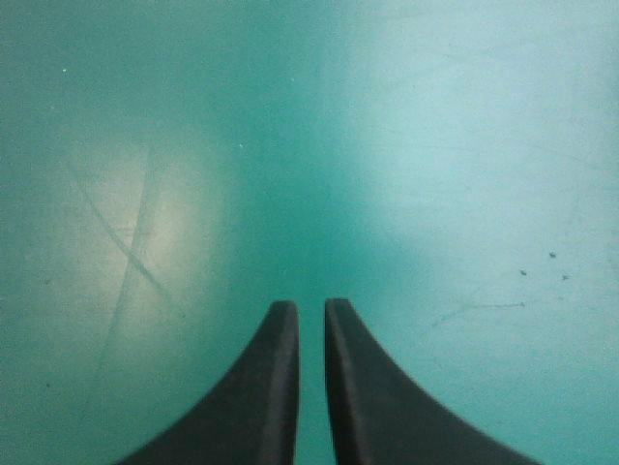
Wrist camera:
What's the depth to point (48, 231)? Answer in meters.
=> Somewhere near 0.208m.
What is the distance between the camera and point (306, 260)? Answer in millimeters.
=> Somewhere near 199mm.
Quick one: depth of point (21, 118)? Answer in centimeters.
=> It's about 20.4cm away.
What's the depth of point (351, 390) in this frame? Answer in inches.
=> Roughly 3.0in.
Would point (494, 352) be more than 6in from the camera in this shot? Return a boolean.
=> True
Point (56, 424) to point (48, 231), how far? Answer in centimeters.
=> It comes to 8.7cm.
